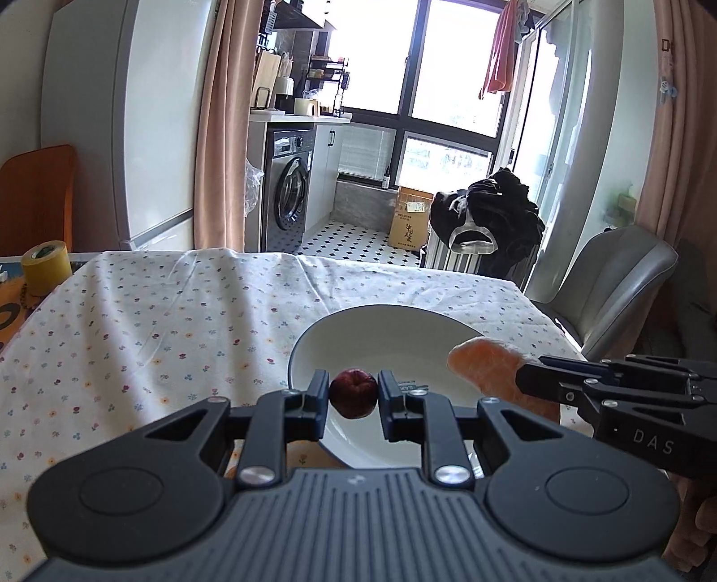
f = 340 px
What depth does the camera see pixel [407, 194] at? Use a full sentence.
The z-distance from the camera to pixel [407, 194] is 240.3 centimeters.
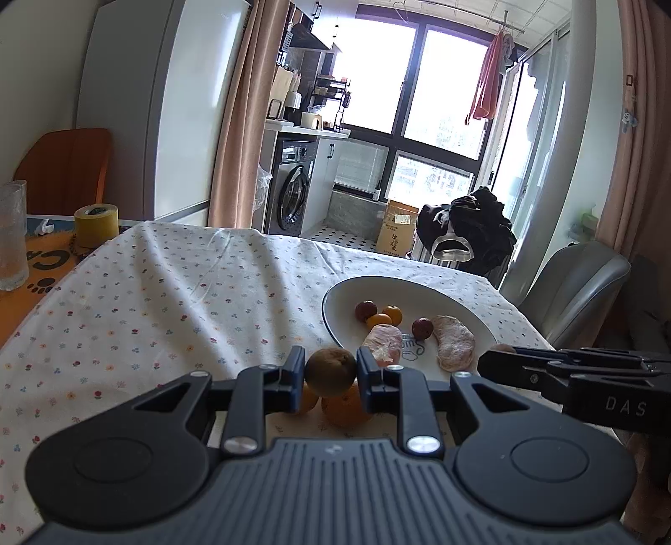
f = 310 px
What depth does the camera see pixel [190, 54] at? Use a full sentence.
The z-distance from the camera to pixel [190, 54] is 72.7 centimeters.
